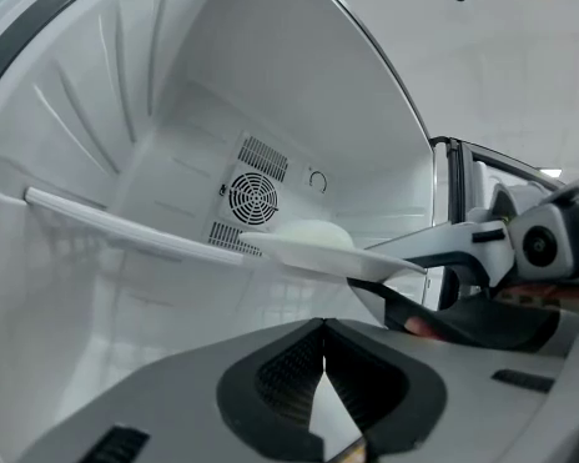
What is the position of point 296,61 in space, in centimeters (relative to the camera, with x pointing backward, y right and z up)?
(-17.7, 0.2, 19.9)

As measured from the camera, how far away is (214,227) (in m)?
0.258

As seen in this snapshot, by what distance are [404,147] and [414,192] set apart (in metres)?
0.078

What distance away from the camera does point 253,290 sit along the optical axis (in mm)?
298

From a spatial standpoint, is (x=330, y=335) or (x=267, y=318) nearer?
(x=330, y=335)

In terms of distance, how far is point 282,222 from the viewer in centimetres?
32.4

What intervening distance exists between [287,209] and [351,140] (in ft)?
0.528

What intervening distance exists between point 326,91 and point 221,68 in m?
0.144

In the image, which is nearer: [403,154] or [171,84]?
[171,84]

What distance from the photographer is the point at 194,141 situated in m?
0.237

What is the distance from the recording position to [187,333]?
0.236 metres

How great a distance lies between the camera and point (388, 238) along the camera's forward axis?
272 mm

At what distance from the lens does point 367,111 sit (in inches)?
8.66

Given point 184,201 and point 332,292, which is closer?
point 184,201

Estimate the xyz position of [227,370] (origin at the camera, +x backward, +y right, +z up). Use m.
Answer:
(-0.059, -0.024, -0.050)

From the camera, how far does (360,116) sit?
0.762ft

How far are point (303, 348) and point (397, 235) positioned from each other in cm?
24.5

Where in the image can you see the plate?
(333, 260)
